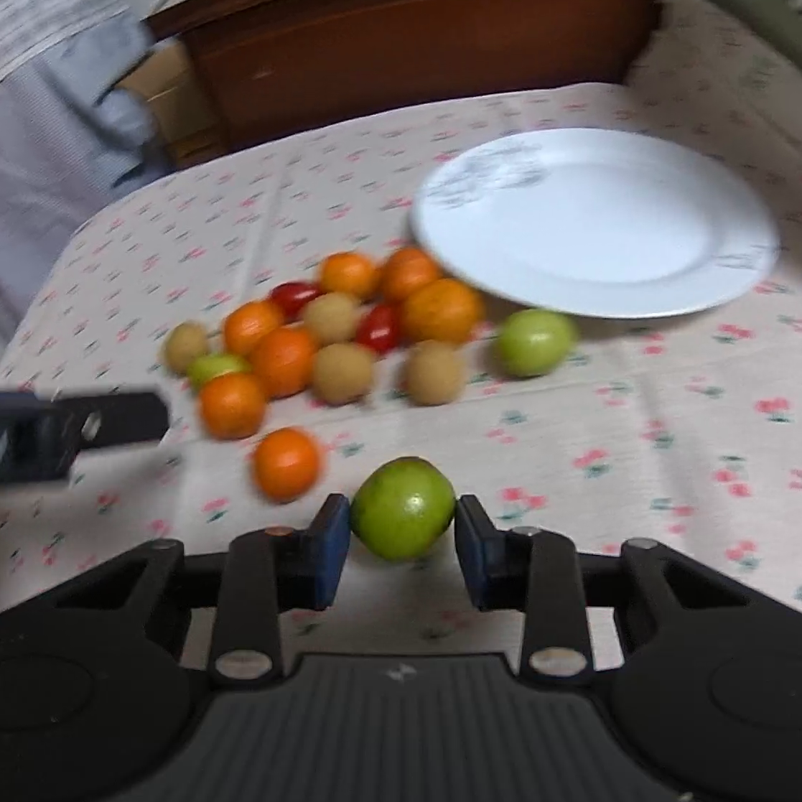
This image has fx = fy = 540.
### Looking at a see-through print of this image from behind, is the small orange fruit at pixel (281, 357) to the left or right of the green fruit at pixel (405, 502)?
right

### If the wrist camera rolled 180 degrees about its lens axis, on which side of the small orange fruit at pixel (281, 357) would the green fruit at pixel (405, 502) appear, left or right?
left

### For an observer way out past the green fruit at pixel (405, 502) and the small orange fruit at pixel (281, 357), facing the camera, which would be the background object, the small orange fruit at pixel (281, 357) or the green fruit at pixel (405, 502)?
the green fruit

